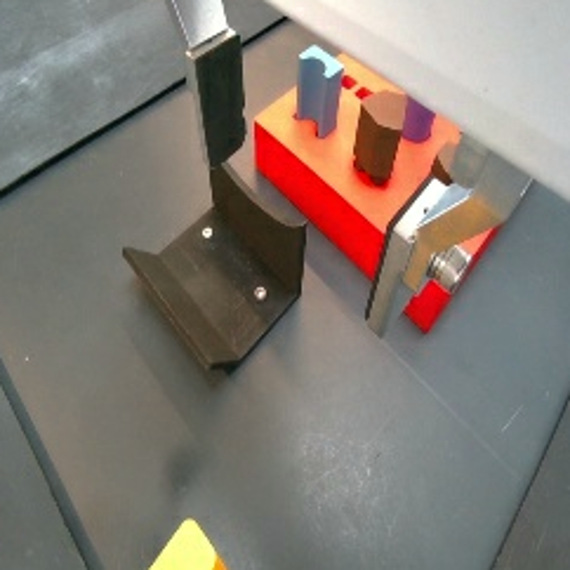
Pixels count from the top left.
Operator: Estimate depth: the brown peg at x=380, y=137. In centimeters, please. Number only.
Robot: 30.9
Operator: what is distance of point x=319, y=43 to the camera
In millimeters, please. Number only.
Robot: 541
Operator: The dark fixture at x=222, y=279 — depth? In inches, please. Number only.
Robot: 13.5
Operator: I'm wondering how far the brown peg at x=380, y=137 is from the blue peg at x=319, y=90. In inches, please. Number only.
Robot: 3.4
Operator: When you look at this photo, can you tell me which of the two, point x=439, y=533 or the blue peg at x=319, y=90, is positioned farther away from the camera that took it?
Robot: blue peg at x=319, y=90
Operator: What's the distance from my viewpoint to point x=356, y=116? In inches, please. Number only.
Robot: 15.2
